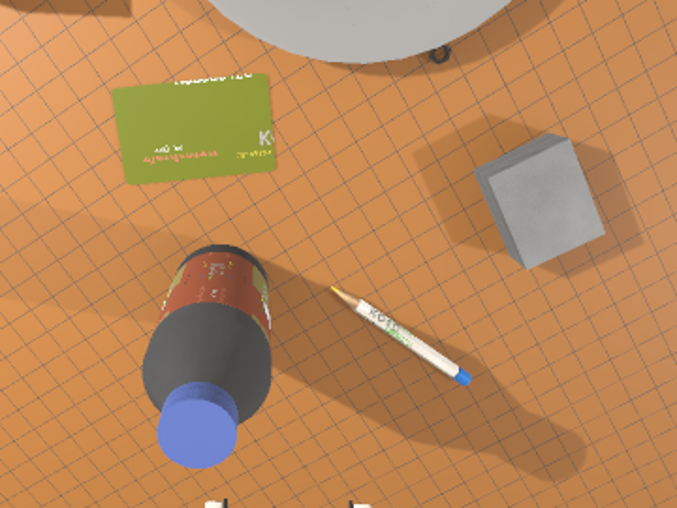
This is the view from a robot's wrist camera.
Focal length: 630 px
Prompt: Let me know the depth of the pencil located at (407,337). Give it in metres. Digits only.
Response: 0.388

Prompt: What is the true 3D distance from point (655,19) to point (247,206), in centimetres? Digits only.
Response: 23.8

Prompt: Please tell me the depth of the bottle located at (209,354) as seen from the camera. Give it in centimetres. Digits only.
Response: 25.2

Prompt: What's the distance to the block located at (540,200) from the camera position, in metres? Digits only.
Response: 0.352

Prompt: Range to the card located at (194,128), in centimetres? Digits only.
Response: 34.1

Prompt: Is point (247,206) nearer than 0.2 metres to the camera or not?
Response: No

